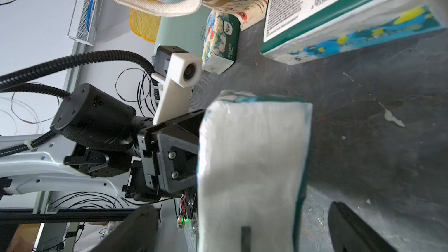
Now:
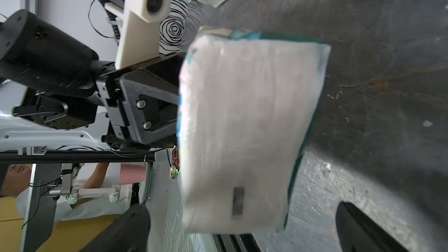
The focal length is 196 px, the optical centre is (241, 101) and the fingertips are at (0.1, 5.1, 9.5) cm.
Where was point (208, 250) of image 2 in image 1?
out of view
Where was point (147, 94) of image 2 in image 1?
[178, 146]
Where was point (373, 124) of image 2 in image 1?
[320, 143]
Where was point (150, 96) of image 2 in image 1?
[180, 148]
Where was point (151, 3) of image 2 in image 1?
[187, 72]
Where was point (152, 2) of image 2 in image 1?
[187, 72]
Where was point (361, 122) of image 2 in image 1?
[313, 143]
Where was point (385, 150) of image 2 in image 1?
[327, 159]
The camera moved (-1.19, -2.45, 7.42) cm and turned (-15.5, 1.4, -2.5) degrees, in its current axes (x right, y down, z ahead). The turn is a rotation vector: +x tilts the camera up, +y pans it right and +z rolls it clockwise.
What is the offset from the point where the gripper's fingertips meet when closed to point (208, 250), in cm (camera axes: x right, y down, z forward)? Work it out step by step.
In image 1: out of view, so can't triangulate
Depth by eye ≈ 28.5 cm
Right of the camera ≈ -4.9 cm
Down from the camera ≈ 20.3 cm
Offset = (right, down, depth) − fingertips = (-4.9, 20.3, 28.5) − (0.1, 5.1, 9.5) = (-5.0, 15.2, 19.0) cm
Between the fingers? no
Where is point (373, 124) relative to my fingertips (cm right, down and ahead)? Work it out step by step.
In image 1: (320, 143)
Lens distortion: small
With the camera's turn undone = (320, 143) rotated by (15.5, -1.4, 2.5) degrees = (312, 92)
Disparity in x = 312 − 373 = -61 px
Pixels from centre = 312 − 241 = 71 px
Depth = (focal length × move right − pixels from centre × move ahead) / disparity = (196 × (-1.19) − 71 × 7.42) / (-61) = (-233.24 − 526.82) / (-61) = -760.06 / (-61) = 12.5 cm
Right of the camera = (x − centre x) × depth / focal length = (373 − 241) × 12.5 / 196 = 8.4 cm
Down from the camera = (y − centre y) × depth / focal length = (124 − 101) × 12.5 / 196 = 1.5 cm
Offset = (right, down, depth) − fingertips = (8.4, 1.5, 12.5) − (0.1, 5.1, 9.5) = (8.3, -3.6, 3.0) cm
Between the fingers? no
